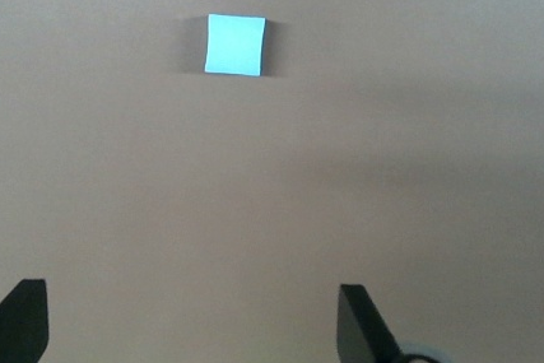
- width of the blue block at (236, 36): 5.6 centimetres
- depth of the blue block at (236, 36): 51.9 centimetres
